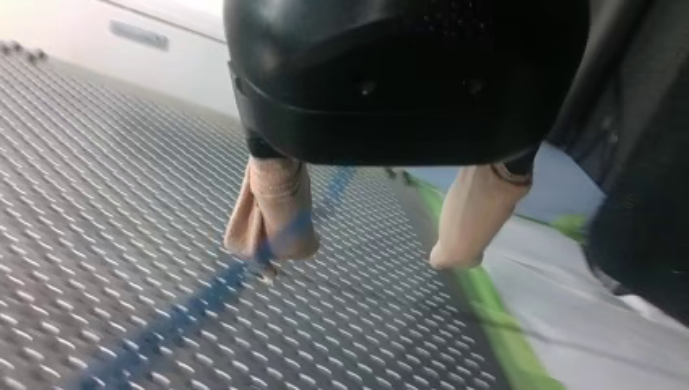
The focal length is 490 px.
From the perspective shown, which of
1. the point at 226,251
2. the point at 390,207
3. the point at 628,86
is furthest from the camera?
the point at 628,86

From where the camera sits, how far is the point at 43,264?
30.1 centimetres

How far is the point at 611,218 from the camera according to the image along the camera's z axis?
2.467ft

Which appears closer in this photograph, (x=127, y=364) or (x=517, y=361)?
(x=127, y=364)

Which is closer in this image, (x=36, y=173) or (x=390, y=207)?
(x=36, y=173)

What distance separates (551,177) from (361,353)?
842 millimetres

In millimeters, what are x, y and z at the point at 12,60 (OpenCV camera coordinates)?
(-408, -180, 595)

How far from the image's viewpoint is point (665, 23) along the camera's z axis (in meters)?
1.02

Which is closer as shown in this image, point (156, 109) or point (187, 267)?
point (187, 267)

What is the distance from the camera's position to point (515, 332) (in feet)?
1.44

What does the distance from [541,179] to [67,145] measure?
0.86 metres

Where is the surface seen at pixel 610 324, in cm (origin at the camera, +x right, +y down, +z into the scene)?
(28.2, 12.4, 53.9)

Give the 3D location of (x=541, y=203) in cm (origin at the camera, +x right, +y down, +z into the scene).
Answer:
(35.6, -1.2, 92.0)

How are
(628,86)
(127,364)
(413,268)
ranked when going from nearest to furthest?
(127,364), (413,268), (628,86)

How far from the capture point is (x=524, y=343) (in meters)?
0.43

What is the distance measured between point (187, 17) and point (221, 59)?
127 mm

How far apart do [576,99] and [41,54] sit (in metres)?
1.08

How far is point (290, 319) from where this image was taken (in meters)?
0.34

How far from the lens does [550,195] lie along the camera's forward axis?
96.3 centimetres

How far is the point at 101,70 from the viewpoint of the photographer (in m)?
0.68

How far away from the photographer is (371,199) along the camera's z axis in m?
0.62

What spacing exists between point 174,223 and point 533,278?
40.7 centimetres

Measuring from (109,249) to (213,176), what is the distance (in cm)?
18.5
